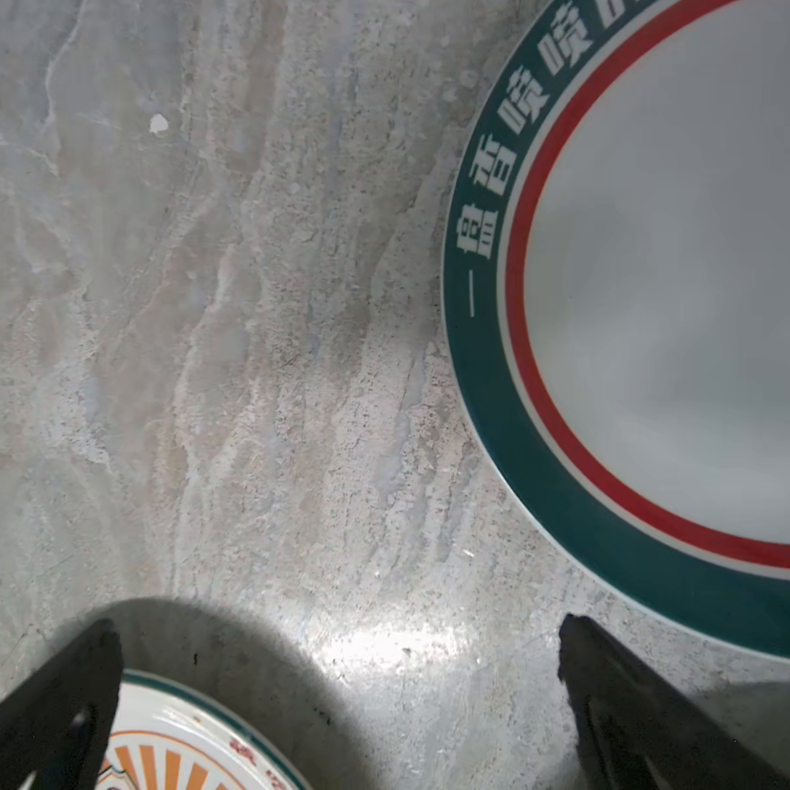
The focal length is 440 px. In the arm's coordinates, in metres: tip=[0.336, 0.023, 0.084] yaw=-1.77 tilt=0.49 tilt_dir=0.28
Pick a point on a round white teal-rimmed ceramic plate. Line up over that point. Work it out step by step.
Round white teal-rimmed ceramic plate: pixel (700, 237)
Going straight down, the gripper lands at: (385, 520)
Gap right in the picture: about 0.102 m
Gap up in the picture: about 0.097 m
Picture right, in the arm's axes = (cos(yaw), sin(yaw)) = (cos(-1.77), sin(-1.77)) = (-0.198, -0.980)
Picture up, in the arm's axes = (-sin(yaw), cos(yaw)) = (0.980, -0.198)
Move = gap right * picture right + gap up * picture up = 0.102 * (-0.198, -0.980) + 0.097 * (0.980, -0.198) = (0.075, -0.119) m
New position = tip + move = (0.336, 0.023) + (0.075, -0.119) = (0.411, -0.096) m
Length of the move = sqrt(0.075^2 + (-0.119)^2) = 0.141 m
Lined up before moving (within 0.02 m)? 0.141 >= 0.02, so no
